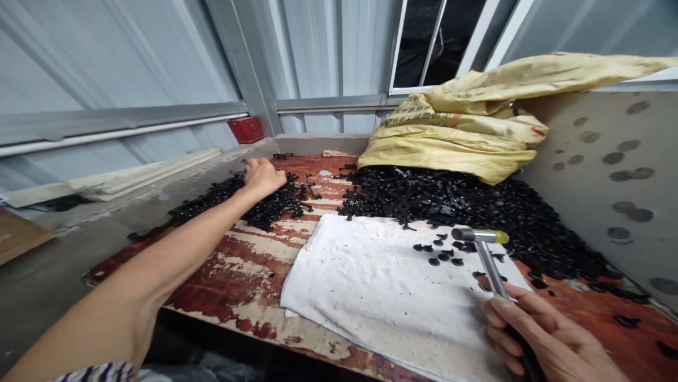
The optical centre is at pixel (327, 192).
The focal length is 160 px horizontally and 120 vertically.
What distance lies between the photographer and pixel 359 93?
725 millimetres

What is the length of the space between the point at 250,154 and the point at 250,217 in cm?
43.7

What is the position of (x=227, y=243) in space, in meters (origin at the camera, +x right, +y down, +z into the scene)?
(-0.226, 0.153, 0.373)

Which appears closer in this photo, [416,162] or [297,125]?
[416,162]

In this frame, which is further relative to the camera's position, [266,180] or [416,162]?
[416,162]

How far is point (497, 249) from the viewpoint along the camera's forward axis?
292 mm

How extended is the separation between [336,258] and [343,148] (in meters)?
0.682

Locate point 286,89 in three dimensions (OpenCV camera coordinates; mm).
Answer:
(-195, -653, 789)

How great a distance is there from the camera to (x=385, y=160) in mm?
513

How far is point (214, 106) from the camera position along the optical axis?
65.9 cm

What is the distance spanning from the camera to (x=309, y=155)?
86.7 cm

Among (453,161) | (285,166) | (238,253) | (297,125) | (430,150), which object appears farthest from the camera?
(297,125)

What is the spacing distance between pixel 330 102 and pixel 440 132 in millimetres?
576

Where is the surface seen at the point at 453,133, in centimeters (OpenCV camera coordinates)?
(32.9, -20.3, 43.1)

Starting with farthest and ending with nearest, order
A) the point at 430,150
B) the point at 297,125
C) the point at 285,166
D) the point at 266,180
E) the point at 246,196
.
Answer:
the point at 297,125, the point at 285,166, the point at 430,150, the point at 266,180, the point at 246,196

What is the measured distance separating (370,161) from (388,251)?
0.374 metres

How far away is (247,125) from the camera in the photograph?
746 mm

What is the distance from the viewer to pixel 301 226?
406 mm

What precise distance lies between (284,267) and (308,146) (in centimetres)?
74.0

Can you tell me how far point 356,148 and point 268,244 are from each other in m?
0.680

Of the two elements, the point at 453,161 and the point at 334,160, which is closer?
the point at 453,161

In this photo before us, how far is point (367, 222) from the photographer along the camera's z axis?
14.82 inches

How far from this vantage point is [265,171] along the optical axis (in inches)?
12.68
